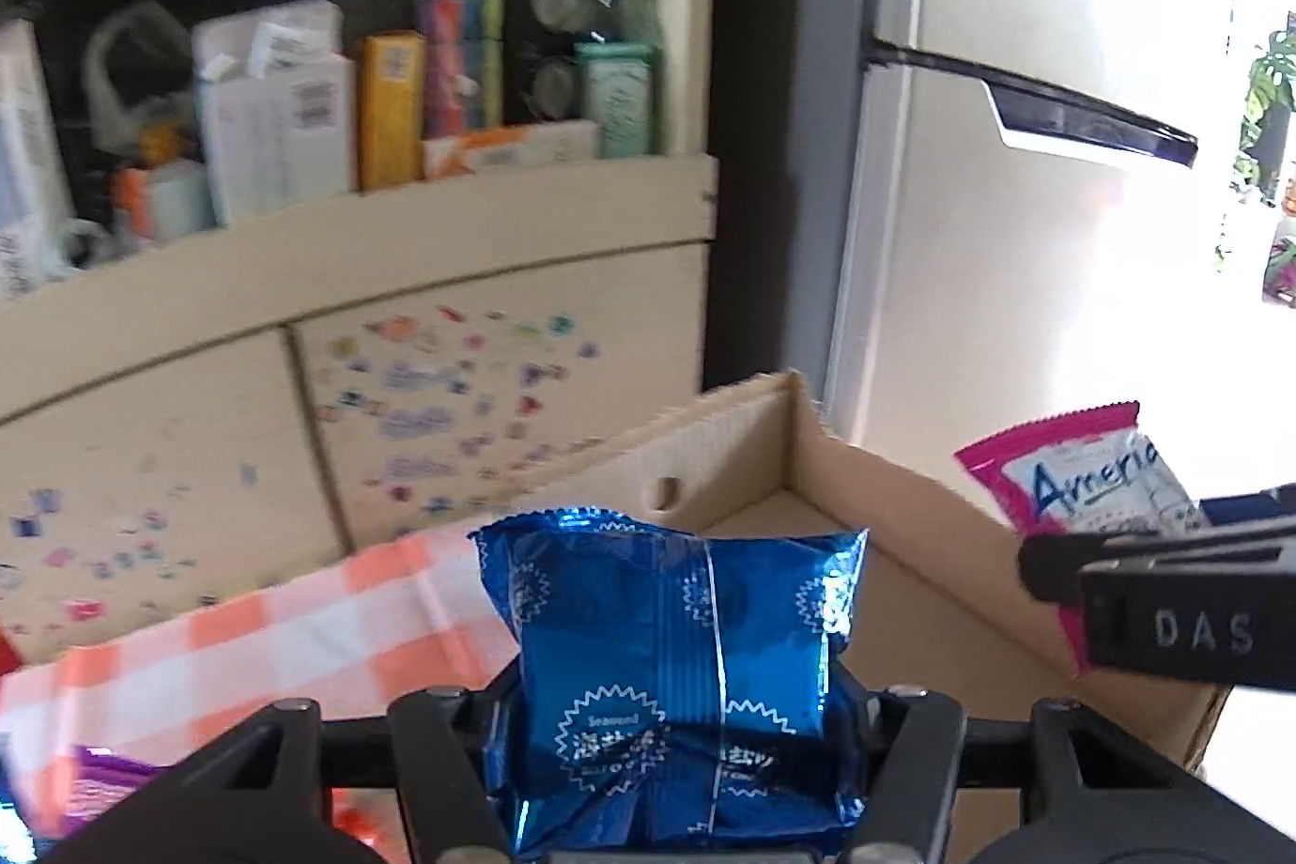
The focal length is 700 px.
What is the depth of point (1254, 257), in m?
1.78
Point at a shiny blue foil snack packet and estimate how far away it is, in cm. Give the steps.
Position in the image: (679, 662)
Edges: (518, 681), (846, 678)
Size in the image = √((846 − 518)² + (681 − 678)²) = 328 px
True size ≈ 5.5 cm
Depth = focal length × true size / size in the image = 700 × 5.5 / 328 = 11.7 cm
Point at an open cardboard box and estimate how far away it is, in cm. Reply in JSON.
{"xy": [914, 540], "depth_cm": 36.6}
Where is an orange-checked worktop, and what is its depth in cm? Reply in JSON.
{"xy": [247, 643], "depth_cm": 33.7}
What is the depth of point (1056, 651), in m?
0.31
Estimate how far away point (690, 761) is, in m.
0.10
